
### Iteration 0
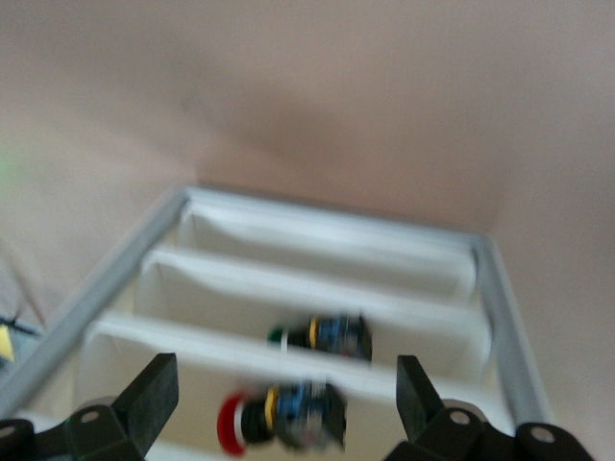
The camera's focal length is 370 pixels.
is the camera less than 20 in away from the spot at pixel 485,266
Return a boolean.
True

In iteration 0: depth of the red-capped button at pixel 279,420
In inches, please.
8.8

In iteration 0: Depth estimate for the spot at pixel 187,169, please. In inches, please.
13.5


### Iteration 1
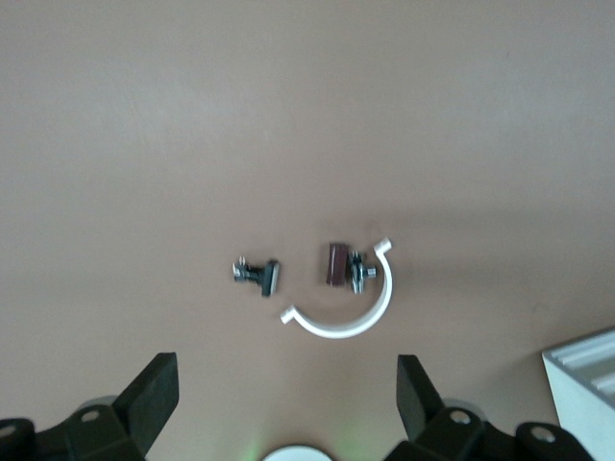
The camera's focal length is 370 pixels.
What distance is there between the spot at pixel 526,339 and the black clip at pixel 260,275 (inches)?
17.4

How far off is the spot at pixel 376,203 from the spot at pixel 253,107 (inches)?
8.7

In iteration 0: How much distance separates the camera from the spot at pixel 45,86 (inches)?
12.6

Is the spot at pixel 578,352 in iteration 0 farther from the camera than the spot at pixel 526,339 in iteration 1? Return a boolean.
False

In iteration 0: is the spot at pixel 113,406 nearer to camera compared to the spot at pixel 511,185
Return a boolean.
True

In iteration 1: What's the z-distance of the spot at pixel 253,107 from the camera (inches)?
20.2

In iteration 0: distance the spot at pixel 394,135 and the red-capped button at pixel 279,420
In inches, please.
8.4

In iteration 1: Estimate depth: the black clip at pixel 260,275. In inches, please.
21.2

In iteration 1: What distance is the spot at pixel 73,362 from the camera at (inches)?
23.0

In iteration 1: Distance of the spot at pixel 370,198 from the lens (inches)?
21.5

